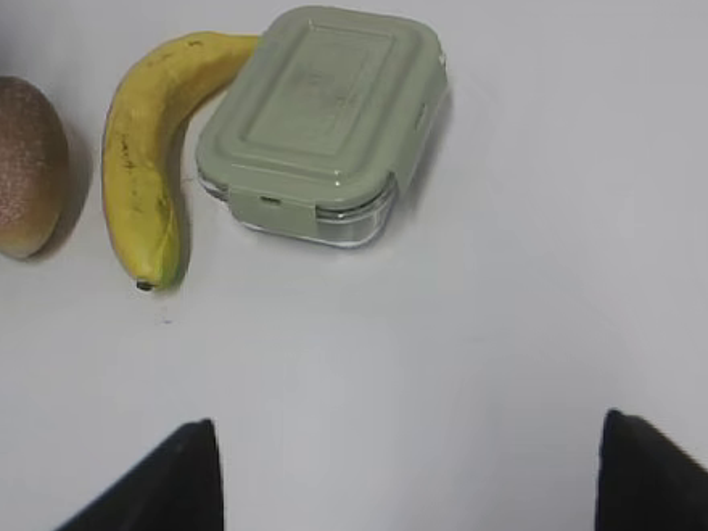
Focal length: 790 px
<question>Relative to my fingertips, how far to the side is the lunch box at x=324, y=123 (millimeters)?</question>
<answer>36 millimeters to the left to line up with the lunch box at x=324, y=123.</answer>
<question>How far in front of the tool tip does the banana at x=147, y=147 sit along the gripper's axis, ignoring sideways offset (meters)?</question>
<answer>0.332 meters along the approach axis.</answer>
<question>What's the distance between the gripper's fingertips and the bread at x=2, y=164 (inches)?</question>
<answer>Roughly 14.2 inches.</answer>
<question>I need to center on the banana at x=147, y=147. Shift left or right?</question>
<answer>For the banana at x=147, y=147, it's left.</answer>
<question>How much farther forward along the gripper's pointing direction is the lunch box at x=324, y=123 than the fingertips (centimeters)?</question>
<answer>Around 29.9 centimeters to go.</answer>
